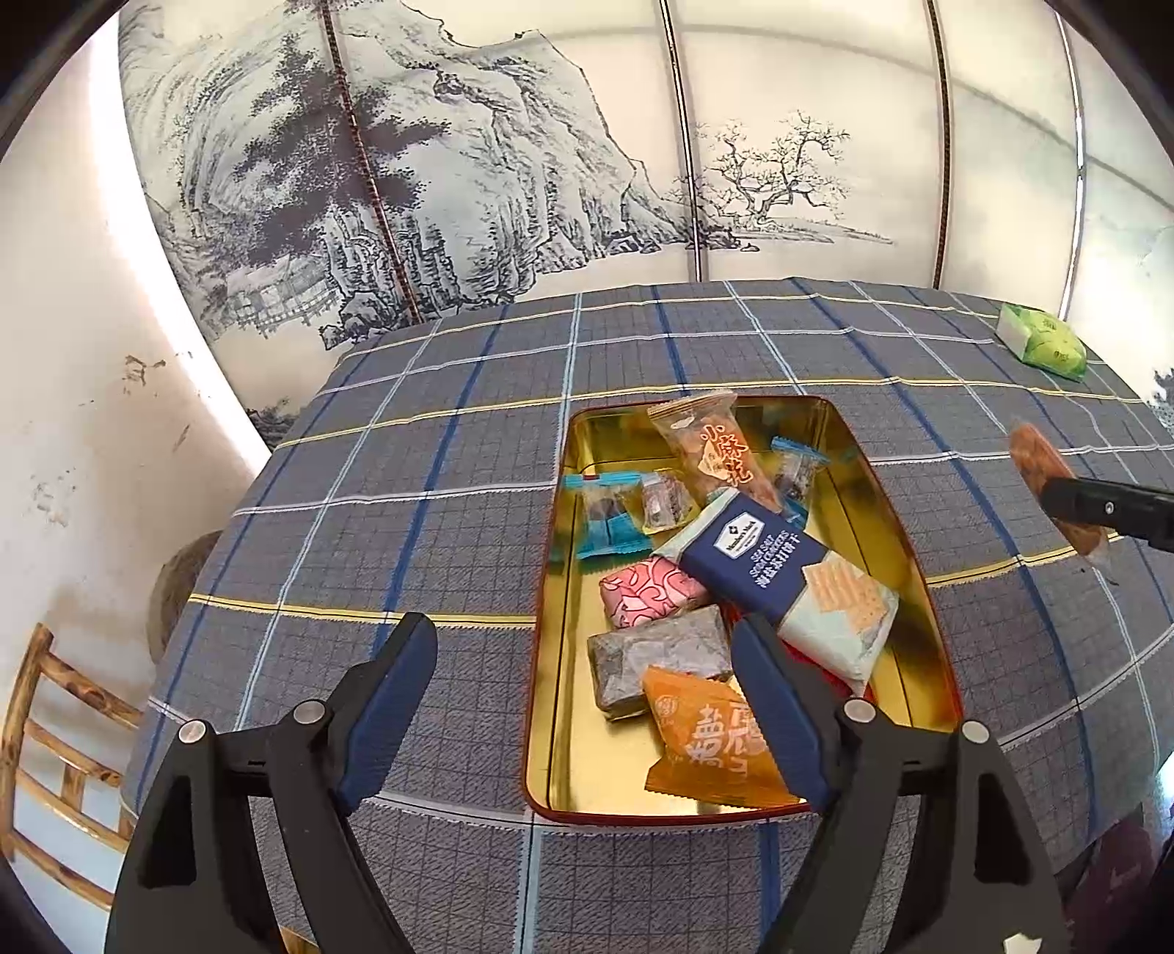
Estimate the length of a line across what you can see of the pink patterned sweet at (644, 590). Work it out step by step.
Real size ≈ 4.4 cm
Edges: (604, 603), (689, 576)
Size in pixels = √((689 − 604)² + (603 − 576)²) = 89 px
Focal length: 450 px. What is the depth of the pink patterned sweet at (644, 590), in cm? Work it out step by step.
Distance = focal length × real size / size in pixels = 450 × 4.4 / 89 = 22.2 cm
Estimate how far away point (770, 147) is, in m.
0.501
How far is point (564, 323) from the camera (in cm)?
51.5
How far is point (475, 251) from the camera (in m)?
0.633
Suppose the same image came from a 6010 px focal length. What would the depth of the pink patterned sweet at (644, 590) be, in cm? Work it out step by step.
Distance = focal length × real size / size in pixels = 6010 × 4.4 / 89 = 297.1 cm
